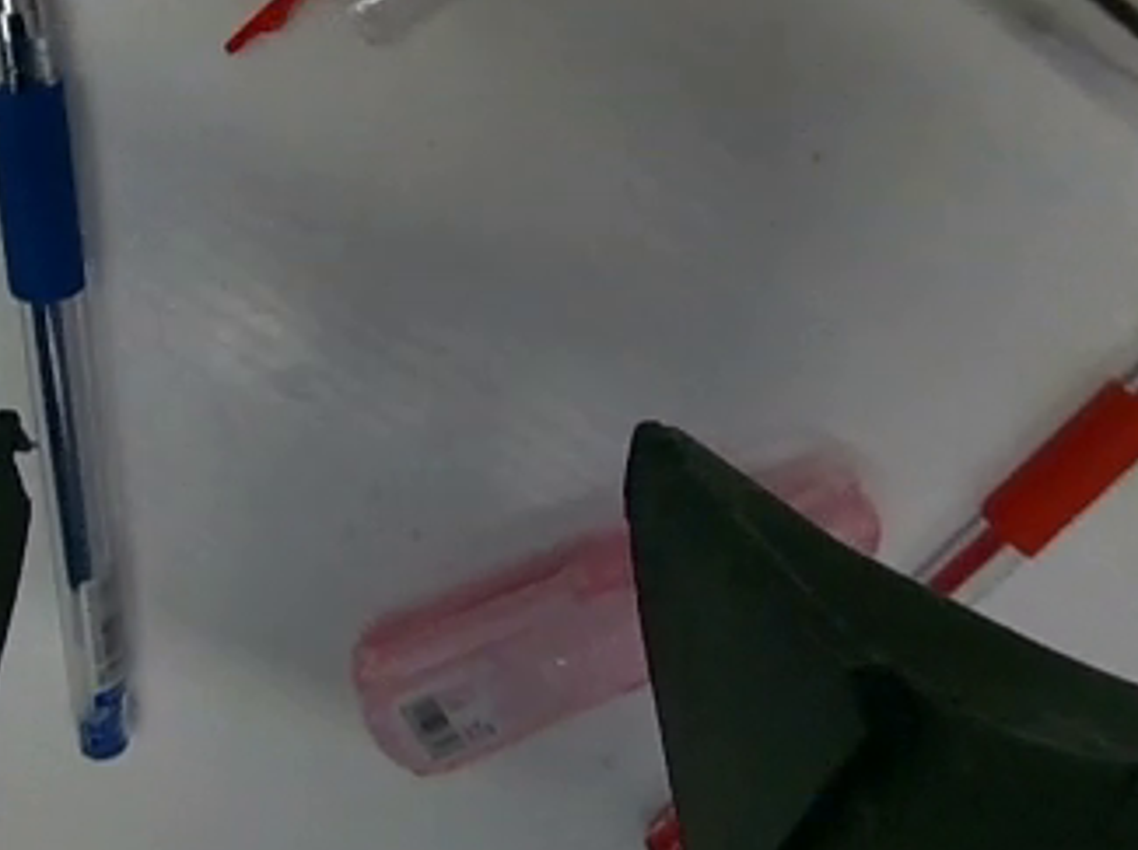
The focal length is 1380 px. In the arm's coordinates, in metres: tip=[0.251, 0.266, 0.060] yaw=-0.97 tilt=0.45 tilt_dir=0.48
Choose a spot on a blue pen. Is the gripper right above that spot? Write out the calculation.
Blue pen: at (29, 124)
Where the gripper would land: (314, 275)
Gap right in the picture: about -0.035 m
Gap up in the picture: about 0.025 m
Picture right, in the arm's axes = (cos(yaw), sin(yaw)) = (cos(-0.97), sin(-0.97)) = (0.565, -0.825)
Picture up, in the arm's axes = (-sin(yaw), cos(yaw)) = (0.825, 0.565)
Move = gap right * picture right + gap up * picture up = -0.035 * (0.565, -0.825) + 0.025 * (0.825, 0.565) = (0.001, 0.043) m
Goal = tip + move = (0.251, 0.266) + (0.001, 0.043) = (0.252, 0.309) m
Distance to move = sqrt(0.001^2 + 0.043^2) = 0.043 m
Lined up (within 0.02 m)? 0.043 >= 0.02, so no
